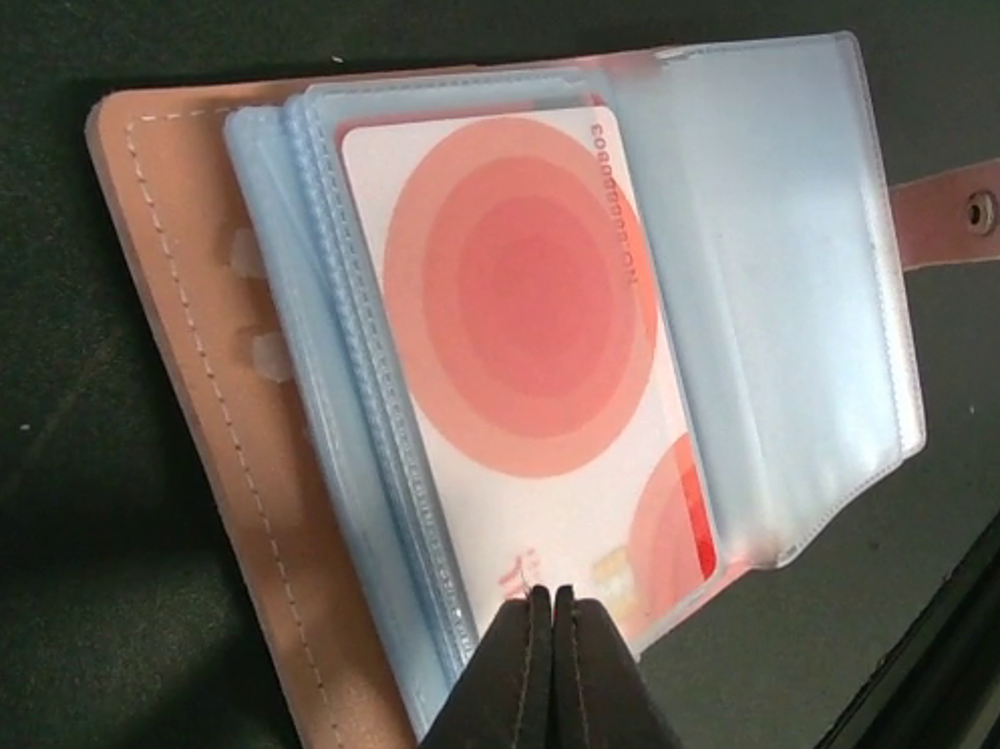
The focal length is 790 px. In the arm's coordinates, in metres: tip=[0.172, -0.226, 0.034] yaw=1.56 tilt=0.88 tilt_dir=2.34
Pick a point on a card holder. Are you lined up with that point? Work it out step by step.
Card holder: pixel (775, 405)
Where the gripper would land if lowered straight down: (476, 619)
Offset right in the picture: about 0.065 m
Offset up in the picture: about 0.033 m
Picture right, in the arm's axes = (cos(yaw), sin(yaw)) = (cos(1.56), sin(1.56)) = (0.011, 1.000)
Picture up, in the arm's axes = (-sin(yaw), cos(yaw)) = (-1.000, 0.011)
Move = offset right * picture right + offset up * picture up = 0.065 * (0.011, 1.000) + 0.033 * (-1.000, 0.011) = (-0.032, 0.065) m
New position = tip + move = (0.172, -0.226) + (-0.032, 0.065) = (0.140, -0.161) m
Length of the move = sqrt((-0.032)^2 + 0.065^2) = 0.072 m
Lined up (within 0.02 m)? 0.072 >= 0.02, so no
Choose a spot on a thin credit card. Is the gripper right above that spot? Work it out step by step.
Thin credit card: pixel (508, 248)
Where the gripper would land if lowered straight down: (476, 619)
Offset right in the picture: about 0.003 m
Offset up in the picture: about 0.052 m
Picture right, in the arm's axes = (cos(yaw), sin(yaw)) = (cos(1.56), sin(1.56)) = (0.011, 1.000)
Picture up, in the arm's axes = (-sin(yaw), cos(yaw)) = (-1.000, 0.011)
Move = offset right * picture right + offset up * picture up = 0.003 * (0.011, 1.000) + 0.052 * (-1.000, 0.011) = (-0.052, 0.004) m
New position = tip + move = (0.172, -0.226) + (-0.052, 0.004) = (0.120, -0.222) m
Length of the move = sqrt((-0.052)^2 + 0.004^2) = 0.052 m
Lined up (within 0.02 m)? 0.052 >= 0.02, so no
